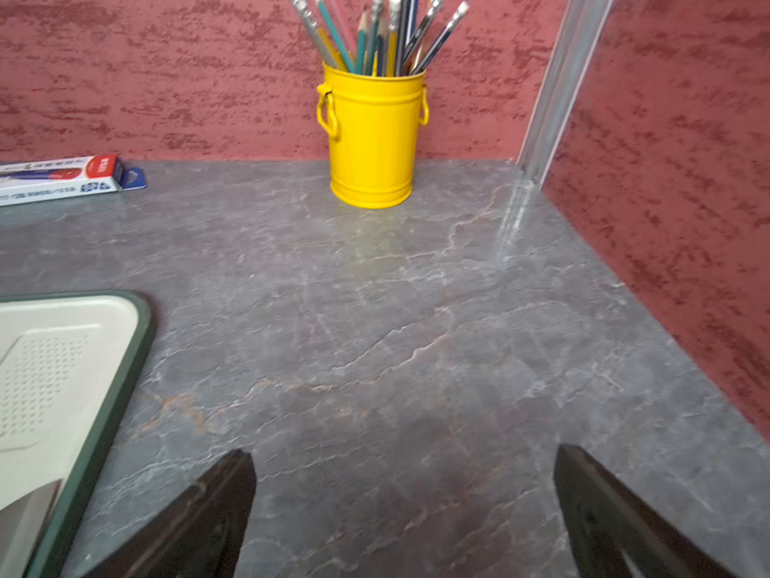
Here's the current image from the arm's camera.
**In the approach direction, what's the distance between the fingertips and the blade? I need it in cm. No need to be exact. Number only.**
2

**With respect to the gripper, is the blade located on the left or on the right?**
left

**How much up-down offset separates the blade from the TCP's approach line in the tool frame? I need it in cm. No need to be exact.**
down 7

